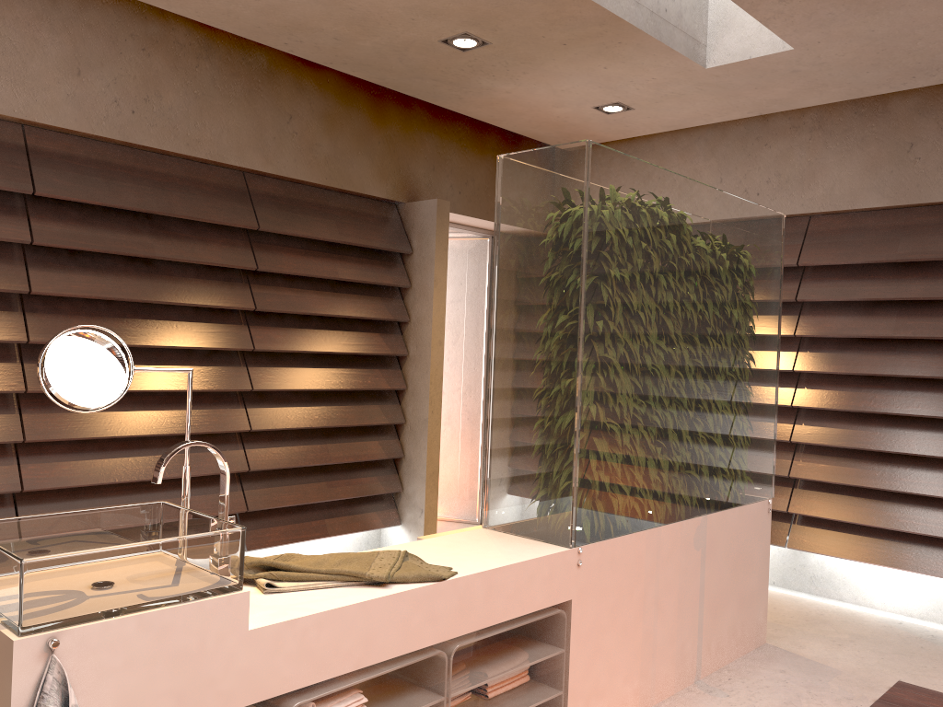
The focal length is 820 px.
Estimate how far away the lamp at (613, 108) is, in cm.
434.1
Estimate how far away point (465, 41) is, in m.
3.475
